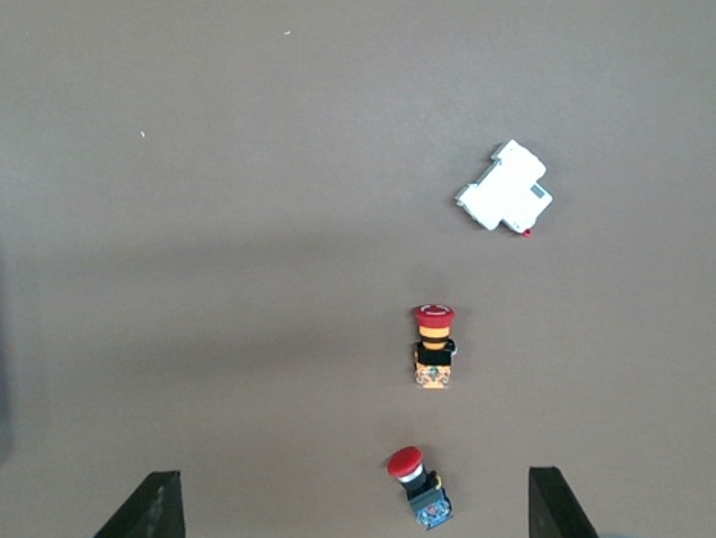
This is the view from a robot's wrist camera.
1. Depth estimate for point (482, 199), please.
53.6 cm
2. Give the depth of point (683, 350) relative to the camera.
58.7 cm
3. Estimate the distance between the camera and point (663, 195).
56.3 cm
4. Calculate the distance from point (663, 195) to point (619, 462).
28.4 cm
5. What's the distance to point (139, 291) from the camera position?
59.4 cm
6. Could you estimate how far point (619, 462) is from the camera?
60.8 cm
7. What's the z-distance of point (595, 432) from the camera?
60.4 cm
8. dist point (57, 319) to point (482, 199)?
43.4 cm
